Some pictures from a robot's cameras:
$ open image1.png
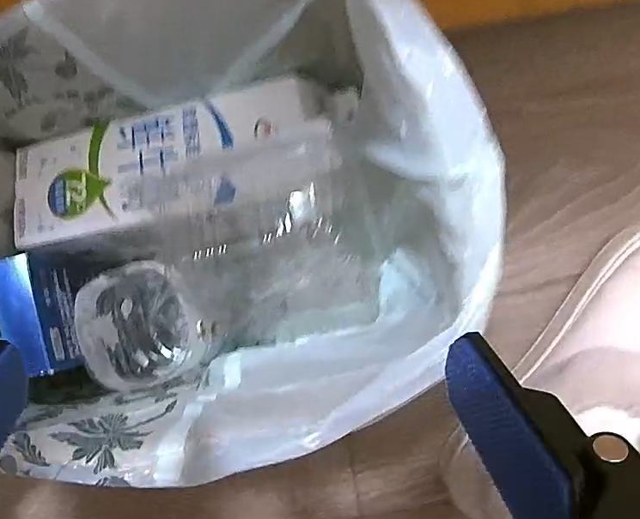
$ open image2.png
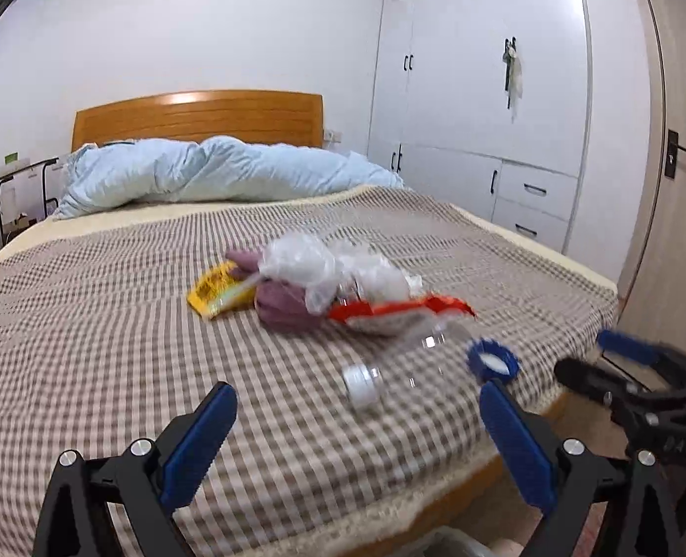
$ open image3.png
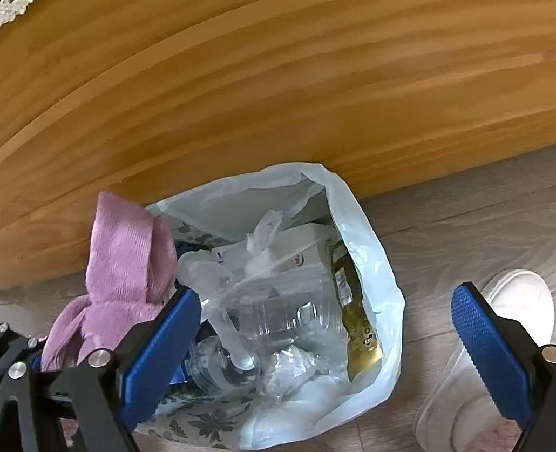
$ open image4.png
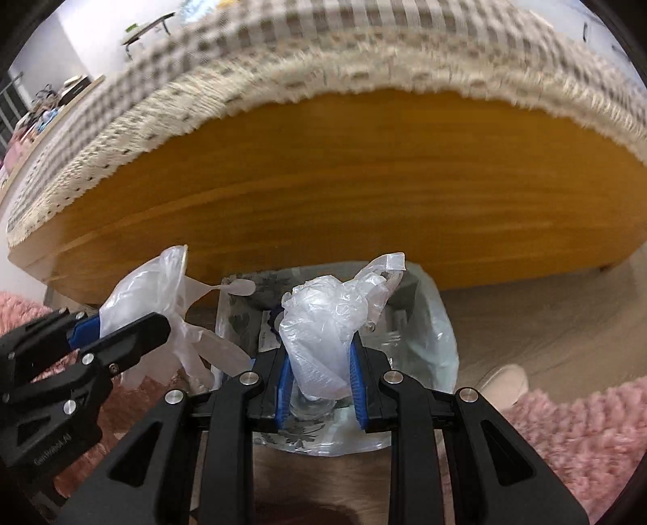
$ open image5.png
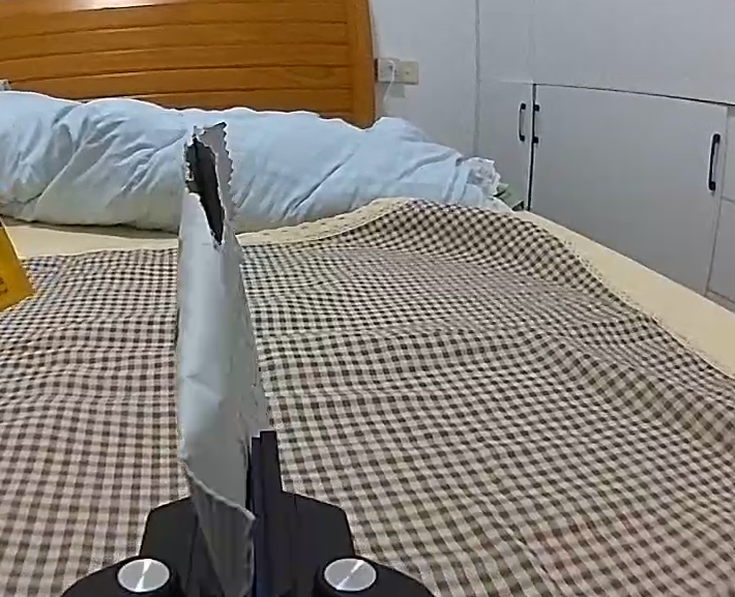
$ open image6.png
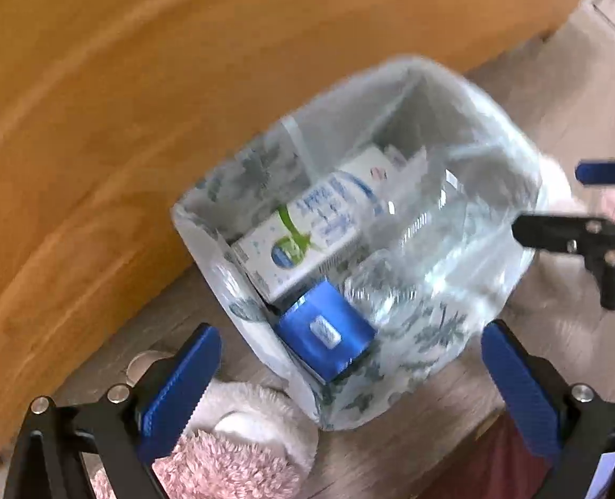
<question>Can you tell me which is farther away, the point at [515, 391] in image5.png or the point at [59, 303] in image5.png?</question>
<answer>That would be the point at [59, 303] in image5.png.</answer>
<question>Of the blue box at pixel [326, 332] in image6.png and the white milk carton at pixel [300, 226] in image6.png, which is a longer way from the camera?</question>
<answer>I'd go with the white milk carton.</answer>
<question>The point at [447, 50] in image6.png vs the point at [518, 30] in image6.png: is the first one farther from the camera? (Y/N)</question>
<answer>N</answer>
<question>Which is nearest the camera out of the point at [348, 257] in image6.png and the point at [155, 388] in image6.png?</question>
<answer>The point at [155, 388] in image6.png is the nearer one.</answer>
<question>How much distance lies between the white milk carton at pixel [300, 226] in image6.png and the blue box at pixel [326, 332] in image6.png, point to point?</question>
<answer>0.129 m</answer>
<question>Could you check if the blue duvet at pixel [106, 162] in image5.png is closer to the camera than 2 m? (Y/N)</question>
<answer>Y</answer>
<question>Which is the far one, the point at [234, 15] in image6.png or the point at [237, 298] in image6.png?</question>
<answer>The point at [237, 298] in image6.png sits farther back.</answer>
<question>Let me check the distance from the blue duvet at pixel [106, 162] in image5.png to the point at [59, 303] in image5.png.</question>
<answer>Around 0.397 m, point to point.</answer>
